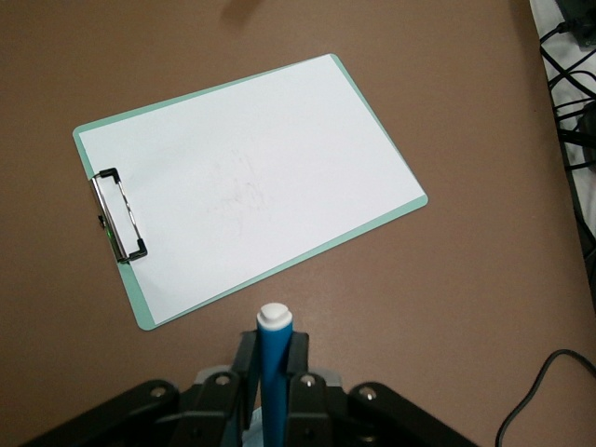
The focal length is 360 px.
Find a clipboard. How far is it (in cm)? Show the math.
Pixel: (255, 172)
Edges: (106, 231), (373, 111)
Size in the image = sqrt((373 - 106)**2 + (231 - 111)**2) = 293 px
Physical size ~ 31.0 cm
Depth = focal length * physical size / size in the image = 360 * 31.0 / 293 = 38.1 cm
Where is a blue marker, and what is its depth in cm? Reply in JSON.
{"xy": [274, 318], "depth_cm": 15.0}
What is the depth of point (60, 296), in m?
0.307
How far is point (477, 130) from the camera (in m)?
0.433
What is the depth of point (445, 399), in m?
0.317
